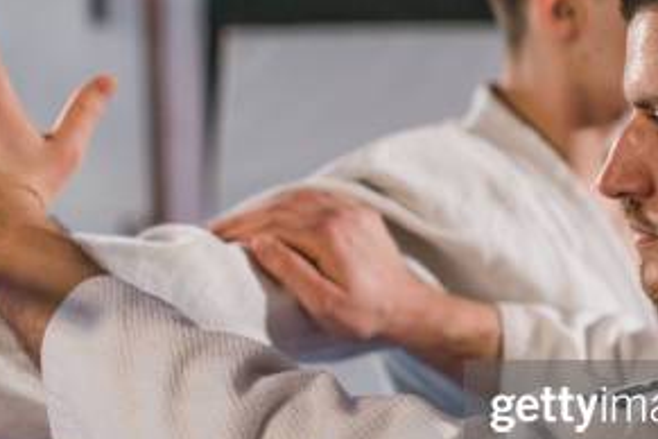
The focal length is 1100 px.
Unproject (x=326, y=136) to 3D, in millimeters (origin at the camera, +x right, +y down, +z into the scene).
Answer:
(-6, -221, 2982)

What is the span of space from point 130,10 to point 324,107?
2.40 feet

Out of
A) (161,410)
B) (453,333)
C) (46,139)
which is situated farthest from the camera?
(453,333)

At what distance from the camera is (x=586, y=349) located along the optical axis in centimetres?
127

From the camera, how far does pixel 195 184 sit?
3.27m

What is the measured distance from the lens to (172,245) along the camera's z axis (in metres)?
1.06

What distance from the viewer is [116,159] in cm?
333

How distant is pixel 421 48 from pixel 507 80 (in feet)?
4.50

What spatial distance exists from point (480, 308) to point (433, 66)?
1731 millimetres

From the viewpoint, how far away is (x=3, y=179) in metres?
0.84

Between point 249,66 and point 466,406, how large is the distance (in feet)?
6.26

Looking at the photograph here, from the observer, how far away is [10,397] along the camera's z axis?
3.05 ft

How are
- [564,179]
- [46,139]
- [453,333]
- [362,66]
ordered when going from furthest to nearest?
1. [362,66]
2. [564,179]
3. [453,333]
4. [46,139]

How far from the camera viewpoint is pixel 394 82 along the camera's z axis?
9.59 ft

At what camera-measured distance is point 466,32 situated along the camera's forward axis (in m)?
2.85

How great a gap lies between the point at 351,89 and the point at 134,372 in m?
2.26

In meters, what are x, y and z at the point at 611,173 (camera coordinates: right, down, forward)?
(0.25, -0.04, 0.96)

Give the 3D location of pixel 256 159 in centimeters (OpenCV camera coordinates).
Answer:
(-20, -16, 303)

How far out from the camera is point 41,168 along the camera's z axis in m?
0.90

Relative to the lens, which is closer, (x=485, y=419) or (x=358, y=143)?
(x=485, y=419)

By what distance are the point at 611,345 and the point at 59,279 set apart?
2.32 ft

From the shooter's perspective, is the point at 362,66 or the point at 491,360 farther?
the point at 362,66

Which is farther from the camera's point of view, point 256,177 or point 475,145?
point 256,177
